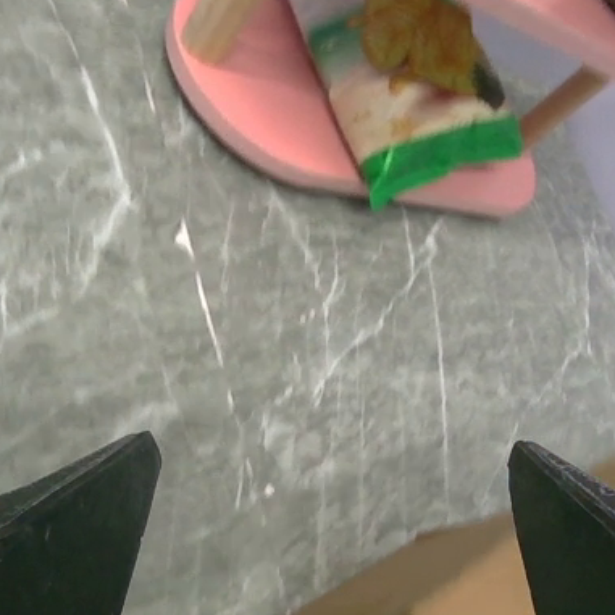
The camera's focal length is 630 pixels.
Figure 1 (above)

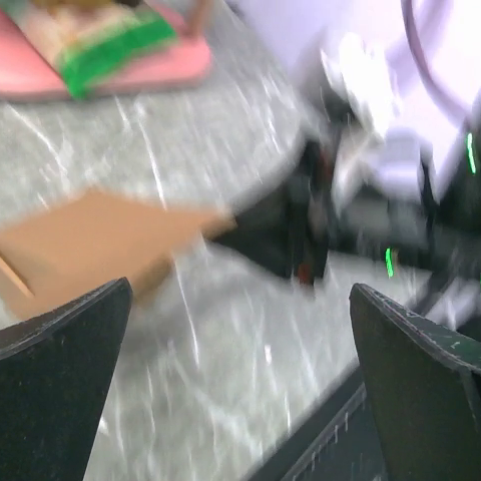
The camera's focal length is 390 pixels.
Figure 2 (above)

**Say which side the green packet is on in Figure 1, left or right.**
right

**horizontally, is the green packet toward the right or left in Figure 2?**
left

